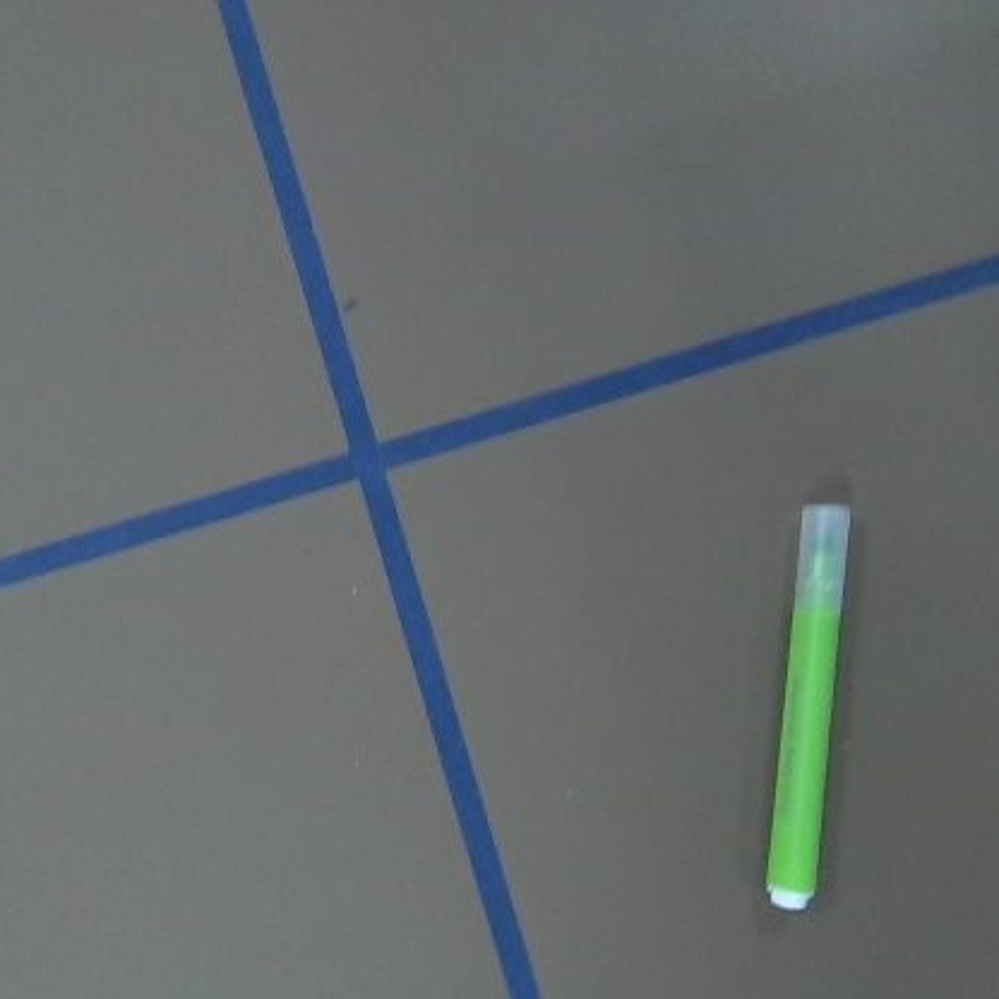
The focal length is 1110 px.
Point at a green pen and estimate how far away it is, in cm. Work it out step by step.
Pixel: (824, 522)
Opposite edges: (788, 909), (827, 505)
Span in the image = √((827 − 788)² + (909 − 505)²) = 406 px
Physical span ≈ 13.7 cm
Depth = focal length × physical span / span in the image = 1110 × 13.7 / 406 = 37.5 cm
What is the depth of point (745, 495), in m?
0.391
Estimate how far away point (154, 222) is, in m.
0.402
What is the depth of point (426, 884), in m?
0.389
